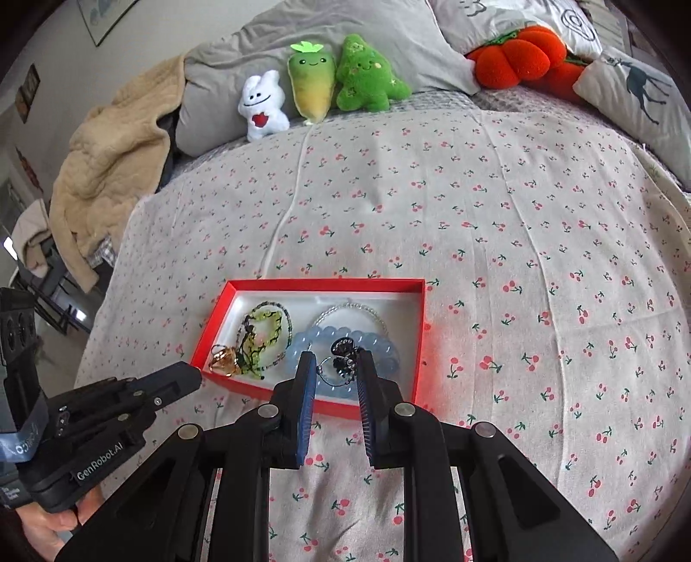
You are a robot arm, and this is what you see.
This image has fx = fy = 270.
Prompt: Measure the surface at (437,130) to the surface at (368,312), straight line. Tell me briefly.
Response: The Euclidean distance from the surface at (437,130) to the surface at (368,312) measures 31.2 centimeters.

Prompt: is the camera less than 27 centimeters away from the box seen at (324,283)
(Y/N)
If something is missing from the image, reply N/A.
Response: Y.

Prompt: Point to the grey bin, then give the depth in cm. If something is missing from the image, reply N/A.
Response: N/A

